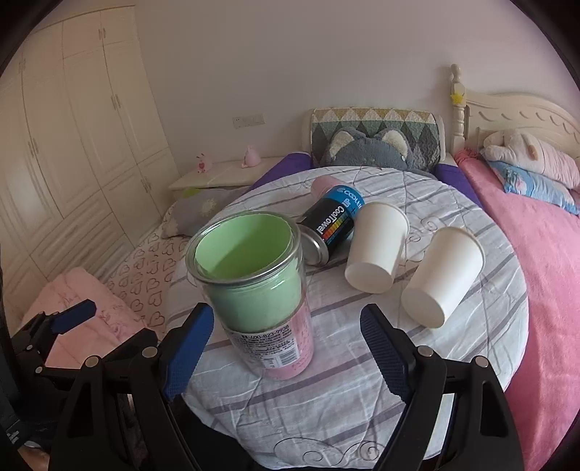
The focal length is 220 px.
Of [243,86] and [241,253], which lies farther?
[243,86]

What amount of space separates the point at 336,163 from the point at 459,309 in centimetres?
89.9

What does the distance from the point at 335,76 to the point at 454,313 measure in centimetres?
128.2

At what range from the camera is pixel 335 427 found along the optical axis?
0.133 m

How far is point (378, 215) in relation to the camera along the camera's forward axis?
0.237m

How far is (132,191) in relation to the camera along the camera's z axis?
1513 mm

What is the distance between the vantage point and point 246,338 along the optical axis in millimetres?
131

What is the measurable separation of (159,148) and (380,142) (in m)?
1.836

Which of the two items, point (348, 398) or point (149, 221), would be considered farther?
point (149, 221)

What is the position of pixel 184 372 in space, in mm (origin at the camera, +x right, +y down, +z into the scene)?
(-40, 49, 72)

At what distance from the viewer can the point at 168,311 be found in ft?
0.884

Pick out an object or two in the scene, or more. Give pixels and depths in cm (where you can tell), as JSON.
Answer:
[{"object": "clear cup", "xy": [254, 286]}, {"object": "pink bed", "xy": [544, 272]}, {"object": "striped quilt", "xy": [453, 348], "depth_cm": 15.2}, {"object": "pink cylinder", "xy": [321, 185], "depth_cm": 34.3}]

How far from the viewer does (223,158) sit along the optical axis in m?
1.627

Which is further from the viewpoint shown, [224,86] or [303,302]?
[224,86]

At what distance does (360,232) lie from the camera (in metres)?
0.238

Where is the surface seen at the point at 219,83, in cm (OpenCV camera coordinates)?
(-46.9, -116.1, 120.6)

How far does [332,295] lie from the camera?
9.57 inches

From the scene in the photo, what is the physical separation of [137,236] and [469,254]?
2076 millimetres
